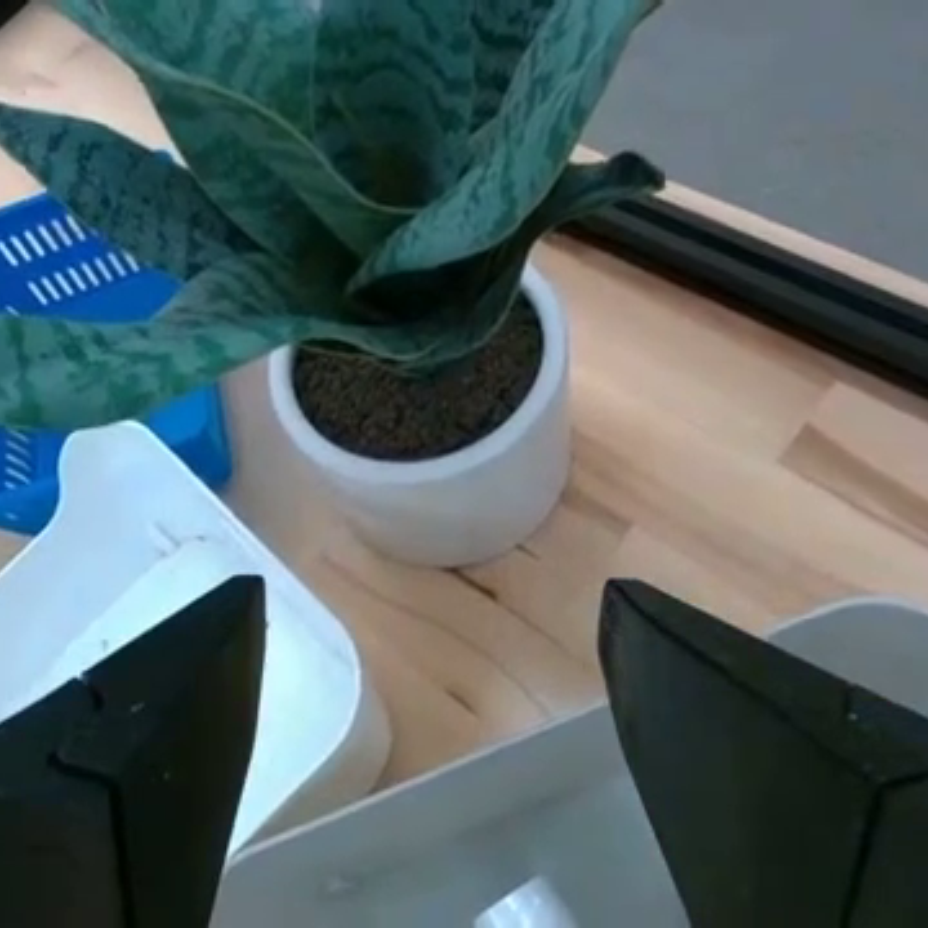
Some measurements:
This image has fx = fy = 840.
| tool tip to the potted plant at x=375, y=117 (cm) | 13 |
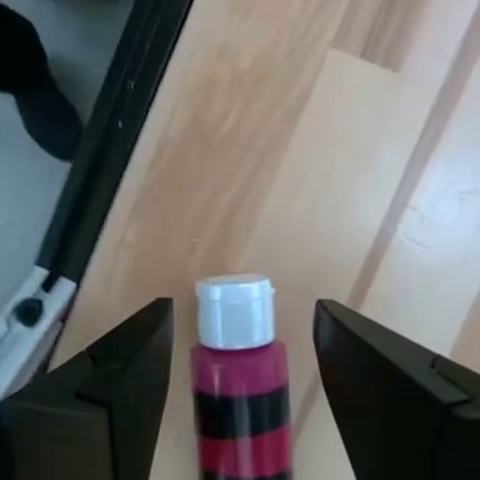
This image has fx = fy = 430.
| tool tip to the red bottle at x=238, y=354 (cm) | 3 |
